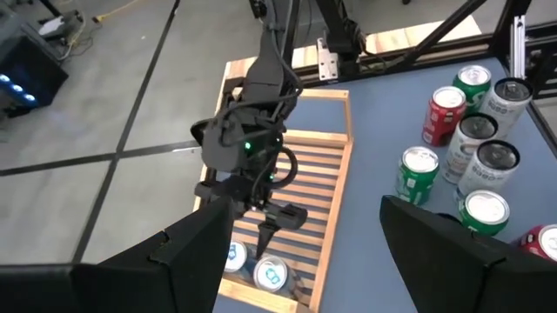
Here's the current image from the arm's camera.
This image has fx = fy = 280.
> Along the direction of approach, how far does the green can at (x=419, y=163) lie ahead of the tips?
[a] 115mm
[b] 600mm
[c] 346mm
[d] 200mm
[c] 346mm
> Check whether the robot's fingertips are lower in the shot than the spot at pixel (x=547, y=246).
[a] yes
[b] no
[b] no
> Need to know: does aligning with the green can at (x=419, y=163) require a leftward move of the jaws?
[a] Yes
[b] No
[b] No
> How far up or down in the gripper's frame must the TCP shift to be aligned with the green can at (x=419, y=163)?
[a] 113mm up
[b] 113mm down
[b] 113mm down
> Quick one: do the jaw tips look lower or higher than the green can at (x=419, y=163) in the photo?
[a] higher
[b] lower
[b] lower
